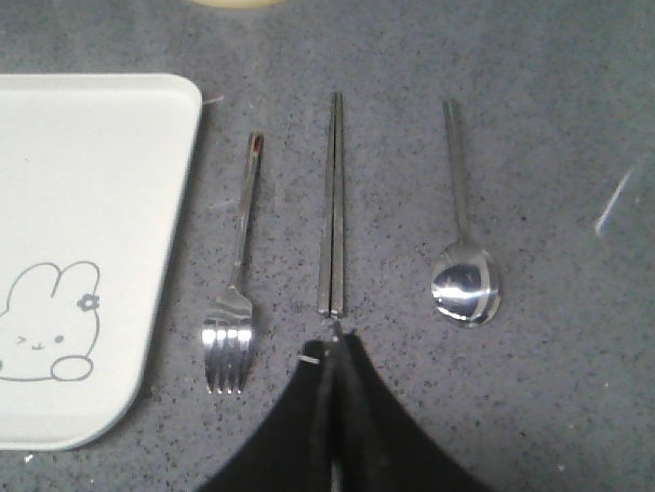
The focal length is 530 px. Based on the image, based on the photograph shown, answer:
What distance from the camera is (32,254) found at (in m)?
0.309

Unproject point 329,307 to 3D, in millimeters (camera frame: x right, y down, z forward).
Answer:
(1, 33, 287)

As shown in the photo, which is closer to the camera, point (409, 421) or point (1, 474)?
point (409, 421)

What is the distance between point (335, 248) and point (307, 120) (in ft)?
0.370

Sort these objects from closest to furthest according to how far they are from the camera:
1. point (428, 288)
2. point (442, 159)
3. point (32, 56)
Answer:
1. point (428, 288)
2. point (442, 159)
3. point (32, 56)

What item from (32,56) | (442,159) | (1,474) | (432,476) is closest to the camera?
(432,476)

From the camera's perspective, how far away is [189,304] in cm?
29.1

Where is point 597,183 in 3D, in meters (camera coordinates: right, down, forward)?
(0.169, -0.039, 0.336)

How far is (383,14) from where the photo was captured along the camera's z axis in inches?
17.82

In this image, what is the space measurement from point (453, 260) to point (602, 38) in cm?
25.9

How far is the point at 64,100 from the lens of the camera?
0.387 metres

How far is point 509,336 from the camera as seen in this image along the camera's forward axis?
0.910 feet

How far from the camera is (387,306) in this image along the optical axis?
28.8 centimetres

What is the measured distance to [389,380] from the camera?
26.4cm

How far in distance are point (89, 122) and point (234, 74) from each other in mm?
111

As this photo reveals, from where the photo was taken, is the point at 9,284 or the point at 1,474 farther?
the point at 9,284

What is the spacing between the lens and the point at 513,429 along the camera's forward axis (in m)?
0.250

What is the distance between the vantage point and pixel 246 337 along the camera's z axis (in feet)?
0.895

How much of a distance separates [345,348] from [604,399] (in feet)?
0.671

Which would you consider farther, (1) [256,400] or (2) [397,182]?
(2) [397,182]

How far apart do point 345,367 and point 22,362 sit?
0.236 meters

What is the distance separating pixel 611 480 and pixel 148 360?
22.2 cm

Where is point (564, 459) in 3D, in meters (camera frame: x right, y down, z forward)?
(0.106, 0.095, 0.243)
